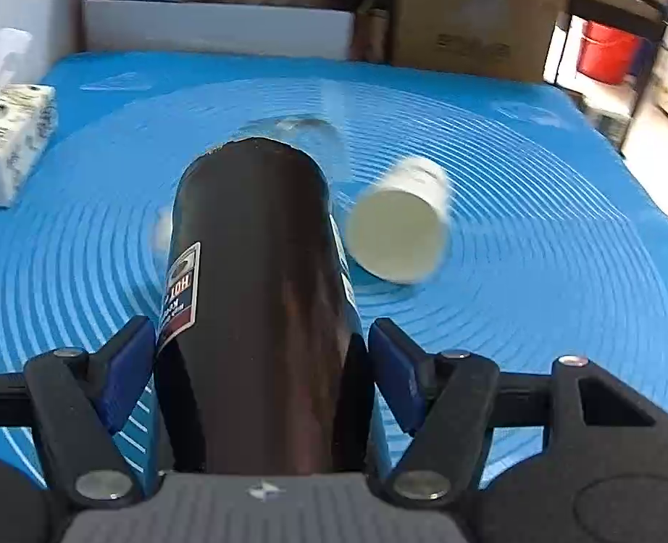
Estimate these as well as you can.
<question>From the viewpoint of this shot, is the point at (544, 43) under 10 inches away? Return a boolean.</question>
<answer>false</answer>
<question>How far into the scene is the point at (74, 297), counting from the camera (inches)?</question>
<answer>about 13 inches</answer>
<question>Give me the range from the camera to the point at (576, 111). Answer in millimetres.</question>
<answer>about 653 millimetres</answer>
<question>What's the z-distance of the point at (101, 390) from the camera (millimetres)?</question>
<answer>about 96 millimetres</answer>
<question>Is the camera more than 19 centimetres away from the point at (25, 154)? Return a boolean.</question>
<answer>true</answer>
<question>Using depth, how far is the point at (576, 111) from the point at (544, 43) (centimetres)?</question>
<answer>about 13 centimetres</answer>
